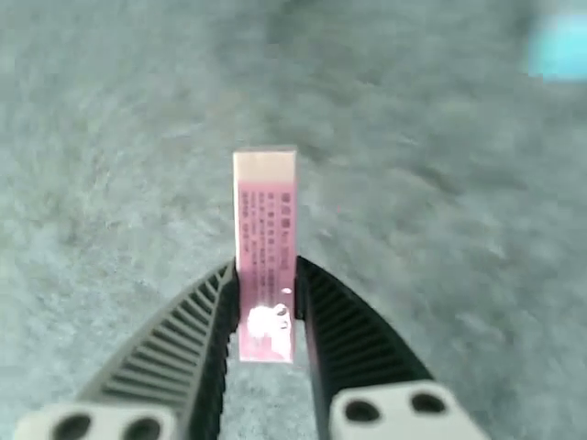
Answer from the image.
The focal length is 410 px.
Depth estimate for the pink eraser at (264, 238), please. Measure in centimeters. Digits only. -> 12.0
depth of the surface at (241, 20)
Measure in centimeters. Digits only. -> 19.7
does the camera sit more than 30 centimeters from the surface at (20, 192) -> No.
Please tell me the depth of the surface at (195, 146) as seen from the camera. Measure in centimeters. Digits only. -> 21.8
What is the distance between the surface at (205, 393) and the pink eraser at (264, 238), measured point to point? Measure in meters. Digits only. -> 0.047
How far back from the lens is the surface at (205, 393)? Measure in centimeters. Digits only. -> 8.6
